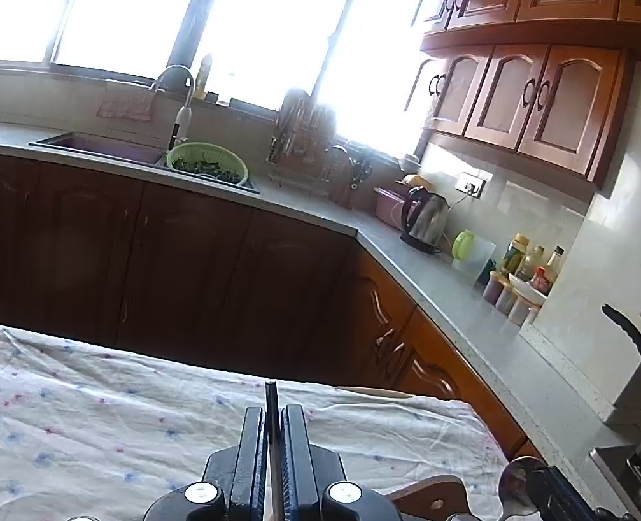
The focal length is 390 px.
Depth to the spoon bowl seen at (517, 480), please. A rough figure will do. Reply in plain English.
Maybe 18 centimetres.
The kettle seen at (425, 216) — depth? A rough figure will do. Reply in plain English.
Approximately 146 centimetres.
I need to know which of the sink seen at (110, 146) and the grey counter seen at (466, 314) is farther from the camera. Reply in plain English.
It's the sink.
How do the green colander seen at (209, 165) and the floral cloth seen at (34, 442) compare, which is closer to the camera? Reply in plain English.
The floral cloth is in front.
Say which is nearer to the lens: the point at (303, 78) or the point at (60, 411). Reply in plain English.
The point at (60, 411), I think.
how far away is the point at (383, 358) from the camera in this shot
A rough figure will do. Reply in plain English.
I'd estimate 102 centimetres.
